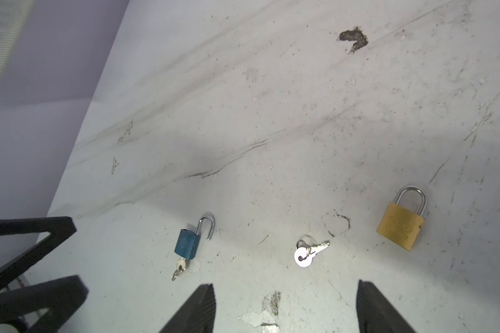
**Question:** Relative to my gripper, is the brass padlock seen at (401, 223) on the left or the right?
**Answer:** right

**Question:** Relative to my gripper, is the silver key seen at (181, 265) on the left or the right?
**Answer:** left

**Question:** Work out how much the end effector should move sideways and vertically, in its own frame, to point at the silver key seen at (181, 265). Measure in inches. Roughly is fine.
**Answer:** left by 4in / down by 5in

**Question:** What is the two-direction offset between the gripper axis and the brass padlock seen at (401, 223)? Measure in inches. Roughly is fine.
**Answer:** right by 3in / down by 1in

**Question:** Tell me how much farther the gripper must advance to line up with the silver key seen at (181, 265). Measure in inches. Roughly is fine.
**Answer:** 5in

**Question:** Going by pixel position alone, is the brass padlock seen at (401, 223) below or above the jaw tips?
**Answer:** above

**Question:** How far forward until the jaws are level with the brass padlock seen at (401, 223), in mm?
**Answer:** 66mm

